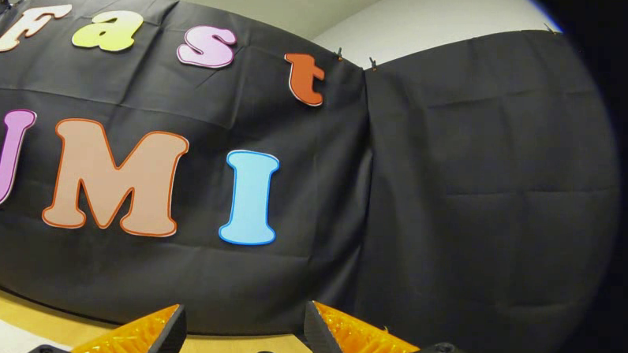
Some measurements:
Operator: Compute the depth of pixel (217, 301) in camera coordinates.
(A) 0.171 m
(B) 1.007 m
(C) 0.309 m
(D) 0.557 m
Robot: (D)
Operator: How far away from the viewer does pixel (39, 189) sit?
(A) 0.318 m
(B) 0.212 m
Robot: (A)
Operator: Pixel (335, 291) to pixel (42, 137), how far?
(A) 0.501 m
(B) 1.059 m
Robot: (B)
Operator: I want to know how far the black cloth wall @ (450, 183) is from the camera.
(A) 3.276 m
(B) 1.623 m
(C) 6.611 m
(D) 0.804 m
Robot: (D)
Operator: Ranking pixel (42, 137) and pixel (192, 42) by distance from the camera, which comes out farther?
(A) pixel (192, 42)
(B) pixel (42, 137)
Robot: (A)
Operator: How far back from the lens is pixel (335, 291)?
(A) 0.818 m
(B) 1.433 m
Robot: (A)
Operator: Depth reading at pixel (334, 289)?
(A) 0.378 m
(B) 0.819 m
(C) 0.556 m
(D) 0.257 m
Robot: (B)
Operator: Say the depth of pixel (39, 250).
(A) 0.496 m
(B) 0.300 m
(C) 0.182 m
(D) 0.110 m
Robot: (B)
